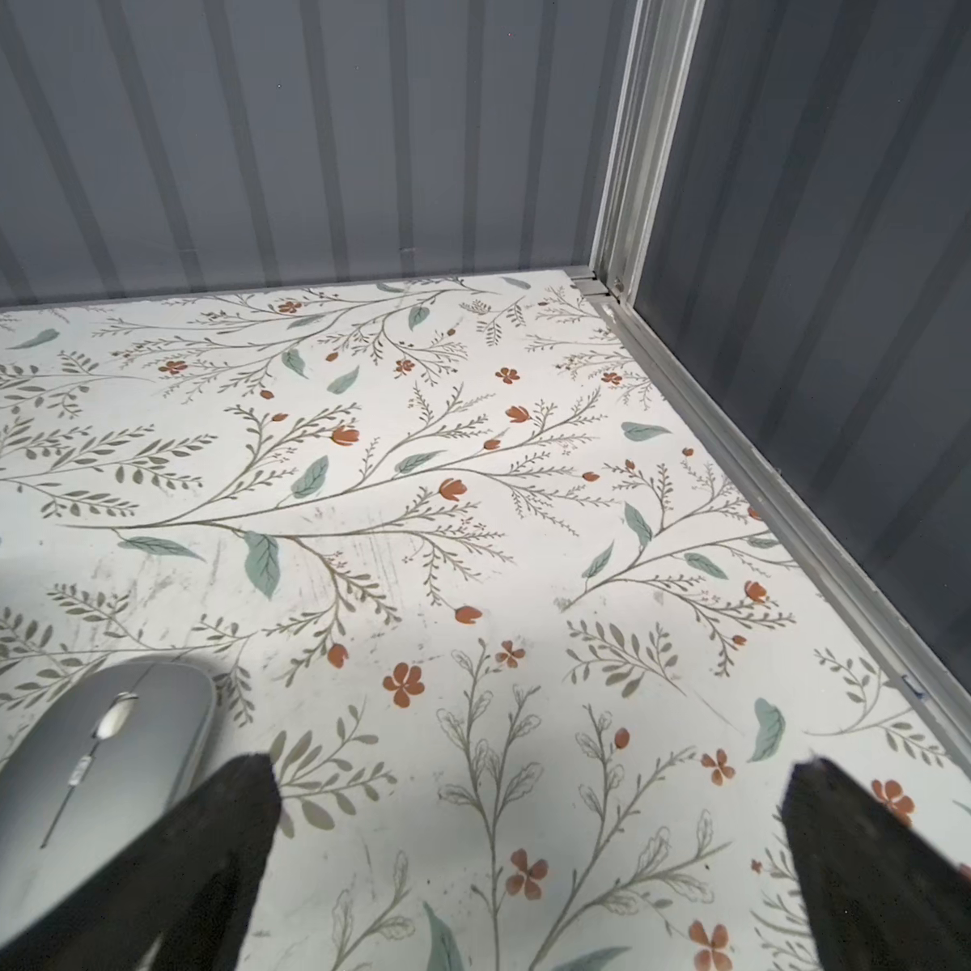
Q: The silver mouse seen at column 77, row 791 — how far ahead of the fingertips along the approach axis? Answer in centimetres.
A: Counting only the direction the gripper points, the silver mouse seen at column 77, row 791 is ahead of the jaw tips by 4.7 cm.
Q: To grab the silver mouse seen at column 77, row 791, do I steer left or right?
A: For alignment with the silver mouse seen at column 77, row 791, the direction of travel is left.
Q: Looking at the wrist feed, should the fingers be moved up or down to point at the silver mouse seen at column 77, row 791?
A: To point straight at the silver mouse seen at column 77, row 791, the robot's hand shifts in its camera picture down.
